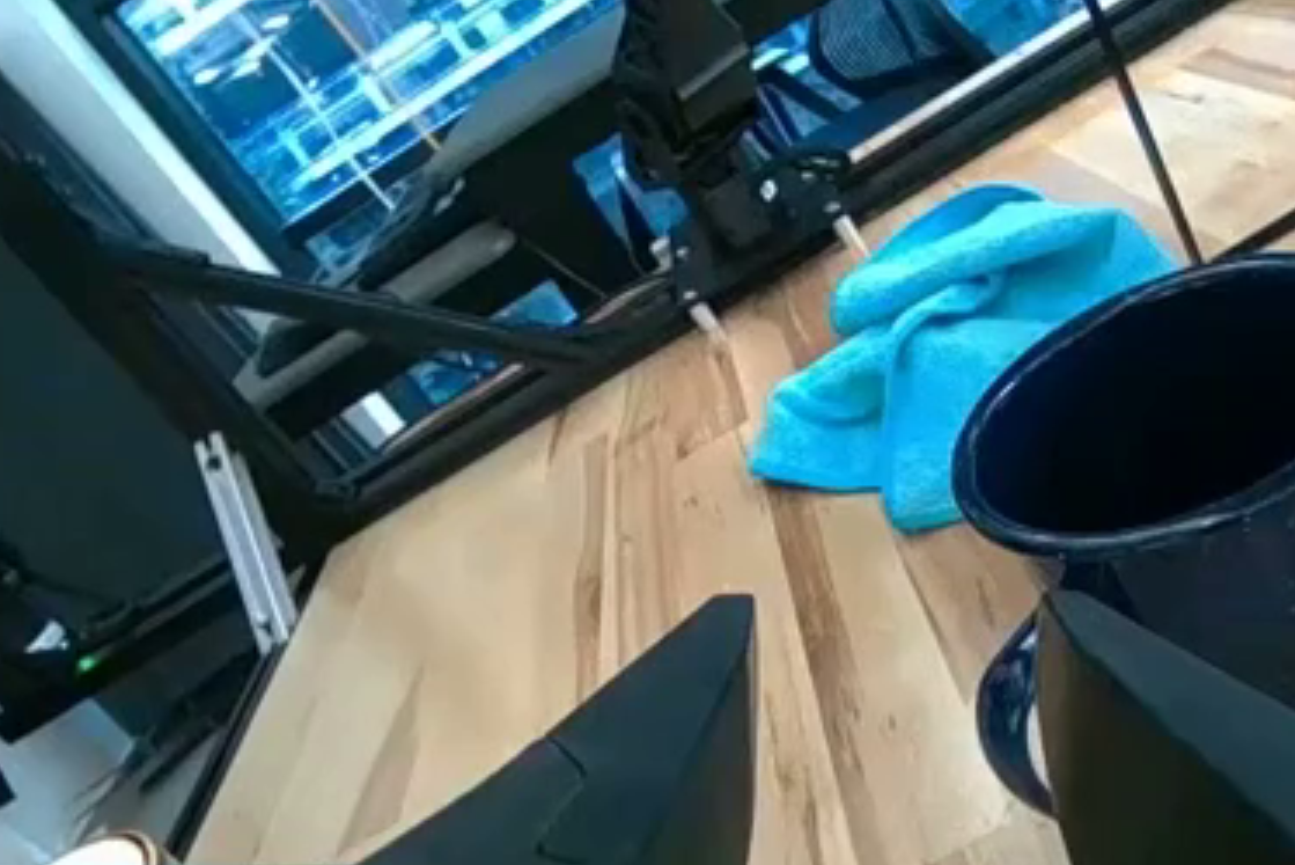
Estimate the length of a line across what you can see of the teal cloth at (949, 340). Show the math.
Physical span ≈ 16.1 cm
Edges: (824, 487), (1066, 206)
Span in the image = √((1066 - 824)² + (487 - 206)²) = 371 px
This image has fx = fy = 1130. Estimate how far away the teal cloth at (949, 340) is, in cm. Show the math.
Depth = focal length · physical span / span in the image = 1130 · 16.1 / 371 = 49.0 cm
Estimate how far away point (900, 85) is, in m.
3.055
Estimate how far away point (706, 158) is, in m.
0.692
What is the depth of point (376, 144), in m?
3.556
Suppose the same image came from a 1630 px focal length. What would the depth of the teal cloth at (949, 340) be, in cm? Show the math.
Depth = focal length · physical span / span in the image = 1630 · 16.1 / 371 = 70.7 cm
